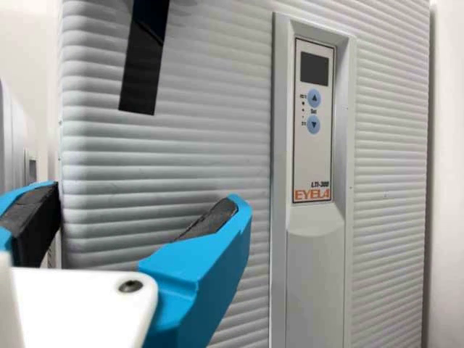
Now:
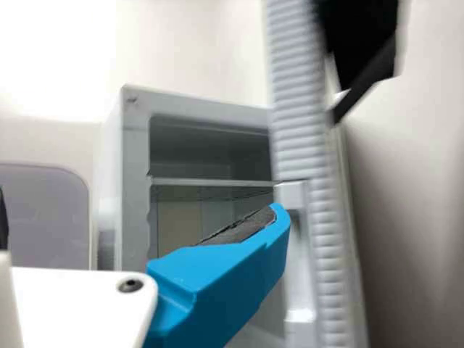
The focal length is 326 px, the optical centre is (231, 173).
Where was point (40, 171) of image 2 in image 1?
out of view
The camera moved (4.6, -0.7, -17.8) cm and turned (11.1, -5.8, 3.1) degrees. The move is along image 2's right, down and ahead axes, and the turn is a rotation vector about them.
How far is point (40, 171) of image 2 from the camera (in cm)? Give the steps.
Match in image 1: out of view, so can't triangulate
Estimated depth ≈ 32.8 cm
